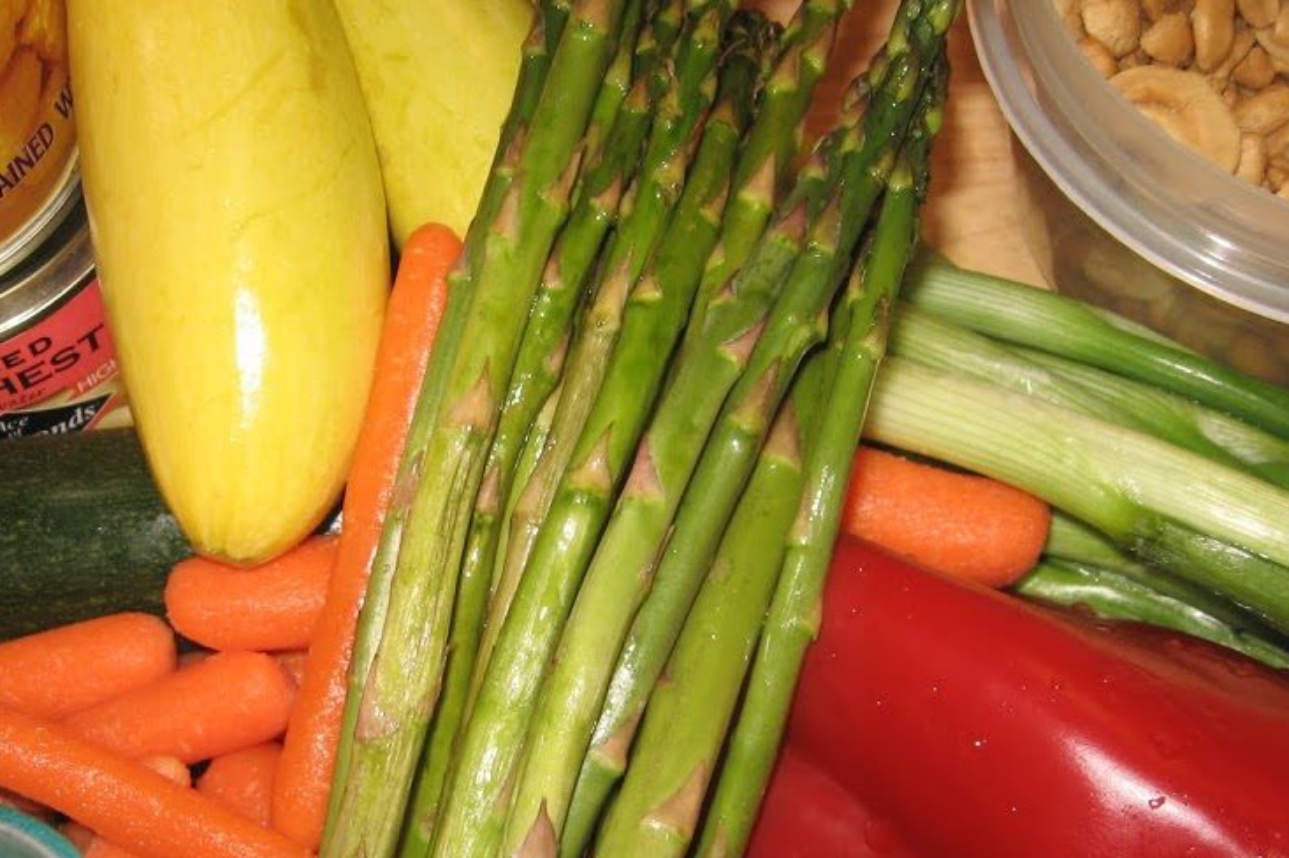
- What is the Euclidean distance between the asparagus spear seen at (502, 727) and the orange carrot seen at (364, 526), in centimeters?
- Best guess: 7 centimeters.
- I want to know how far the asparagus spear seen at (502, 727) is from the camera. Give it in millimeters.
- 248 millimeters.
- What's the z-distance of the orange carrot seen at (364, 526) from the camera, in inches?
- 12 inches.
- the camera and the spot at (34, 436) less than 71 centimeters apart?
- Yes
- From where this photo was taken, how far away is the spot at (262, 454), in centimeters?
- Roughly 29 centimeters.
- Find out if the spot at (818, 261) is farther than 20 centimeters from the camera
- Yes
